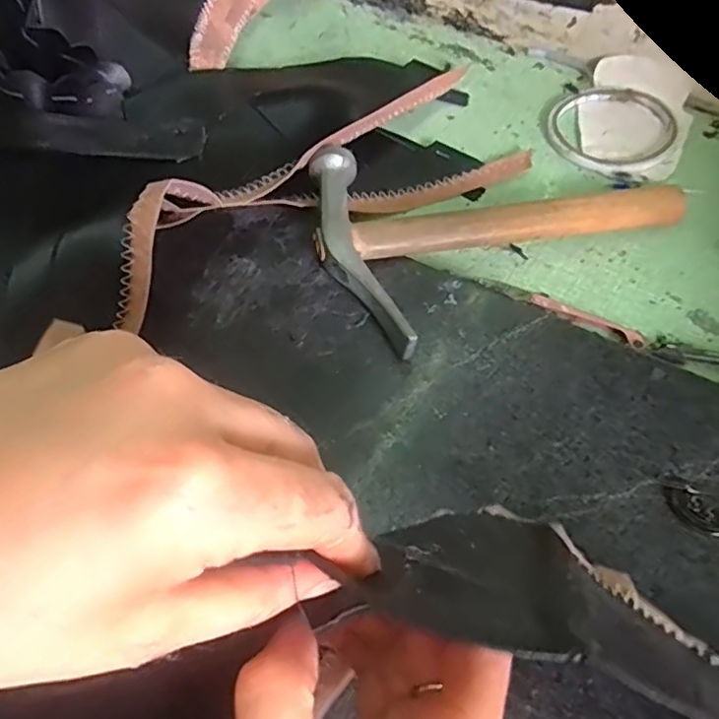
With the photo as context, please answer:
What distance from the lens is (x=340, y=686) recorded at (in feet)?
0.770

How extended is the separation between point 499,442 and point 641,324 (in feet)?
0.427

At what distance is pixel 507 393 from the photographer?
312mm

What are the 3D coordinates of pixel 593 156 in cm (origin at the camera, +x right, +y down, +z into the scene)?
(16.5, -14.4, 41.8)

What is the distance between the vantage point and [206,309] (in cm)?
34.0

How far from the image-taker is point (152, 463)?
110mm

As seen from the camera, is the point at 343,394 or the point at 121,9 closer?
the point at 343,394

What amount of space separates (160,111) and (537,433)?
11.75 inches

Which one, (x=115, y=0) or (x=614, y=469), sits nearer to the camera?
(x=614, y=469)

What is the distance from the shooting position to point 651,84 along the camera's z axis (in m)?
0.439

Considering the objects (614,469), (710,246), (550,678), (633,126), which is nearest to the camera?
(550,678)

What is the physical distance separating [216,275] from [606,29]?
1.110 feet

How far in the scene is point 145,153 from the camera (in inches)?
14.06

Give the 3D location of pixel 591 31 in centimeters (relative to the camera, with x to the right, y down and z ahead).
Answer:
(17.2, -24.4, 43.9)

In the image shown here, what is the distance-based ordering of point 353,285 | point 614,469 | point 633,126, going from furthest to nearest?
point 633,126 > point 353,285 > point 614,469

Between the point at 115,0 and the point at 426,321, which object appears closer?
the point at 426,321

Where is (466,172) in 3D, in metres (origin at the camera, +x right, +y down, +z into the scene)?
(0.074, -0.129, 0.410)

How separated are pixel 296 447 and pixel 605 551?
187mm

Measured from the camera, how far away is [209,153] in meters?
0.375

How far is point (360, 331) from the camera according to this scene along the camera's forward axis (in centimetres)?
33.0

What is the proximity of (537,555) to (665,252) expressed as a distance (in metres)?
0.266

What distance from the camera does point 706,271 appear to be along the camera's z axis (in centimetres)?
37.4
